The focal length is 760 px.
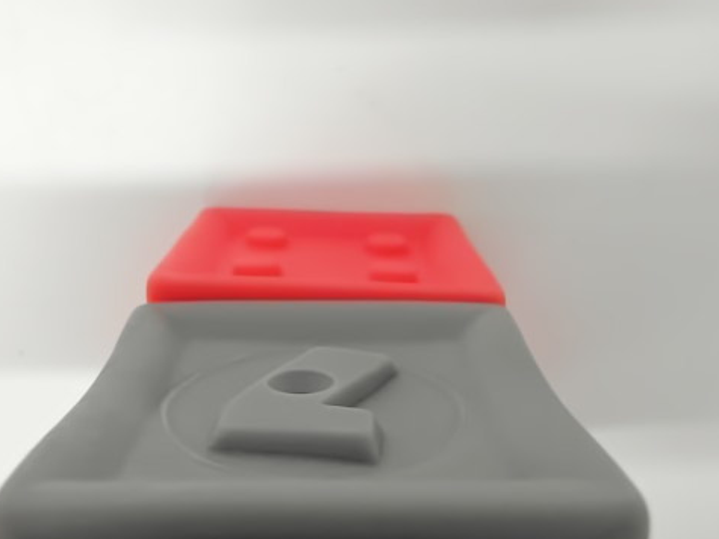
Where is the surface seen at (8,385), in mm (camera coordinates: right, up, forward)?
(-80, -26, 171)

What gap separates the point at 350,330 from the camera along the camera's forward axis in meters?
0.10

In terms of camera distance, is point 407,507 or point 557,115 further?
point 557,115

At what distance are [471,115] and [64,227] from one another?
0.290 feet

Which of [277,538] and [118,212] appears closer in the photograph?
[277,538]

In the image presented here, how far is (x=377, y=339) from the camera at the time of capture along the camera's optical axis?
9.9 cm

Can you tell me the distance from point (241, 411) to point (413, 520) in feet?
0.07

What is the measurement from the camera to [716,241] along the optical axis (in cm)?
16.6

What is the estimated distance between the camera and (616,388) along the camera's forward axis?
0.17 metres

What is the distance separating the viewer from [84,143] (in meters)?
0.16

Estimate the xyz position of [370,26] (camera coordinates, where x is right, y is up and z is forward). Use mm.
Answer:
(2, 48, 153)

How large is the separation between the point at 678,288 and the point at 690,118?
3.6 cm

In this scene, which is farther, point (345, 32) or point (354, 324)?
point (345, 32)

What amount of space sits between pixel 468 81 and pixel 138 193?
72 mm

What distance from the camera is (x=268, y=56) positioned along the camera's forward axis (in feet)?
0.51

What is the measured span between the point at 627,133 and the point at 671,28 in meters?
0.02

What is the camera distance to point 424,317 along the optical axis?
0.339 feet

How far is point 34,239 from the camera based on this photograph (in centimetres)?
16.2

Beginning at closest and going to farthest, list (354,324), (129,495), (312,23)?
1. (129,495)
2. (354,324)
3. (312,23)

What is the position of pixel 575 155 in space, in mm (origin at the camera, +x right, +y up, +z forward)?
(44, 23, 161)

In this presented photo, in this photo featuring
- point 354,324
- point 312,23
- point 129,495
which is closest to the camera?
point 129,495

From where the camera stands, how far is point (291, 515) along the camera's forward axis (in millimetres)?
66

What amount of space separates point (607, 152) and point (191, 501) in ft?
0.41
